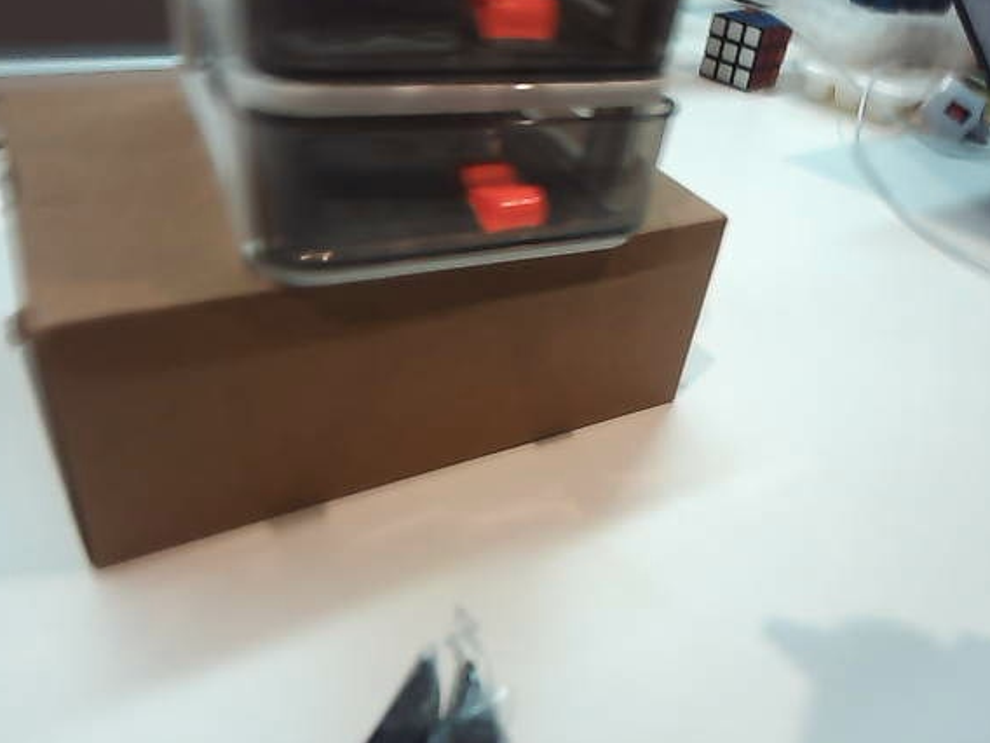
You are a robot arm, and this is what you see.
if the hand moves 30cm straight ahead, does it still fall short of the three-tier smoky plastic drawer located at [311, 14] no
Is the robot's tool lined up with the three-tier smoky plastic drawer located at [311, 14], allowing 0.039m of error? no
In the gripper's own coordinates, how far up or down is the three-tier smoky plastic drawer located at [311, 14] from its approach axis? up 6.2cm
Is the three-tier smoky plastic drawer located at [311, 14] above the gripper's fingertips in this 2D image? yes
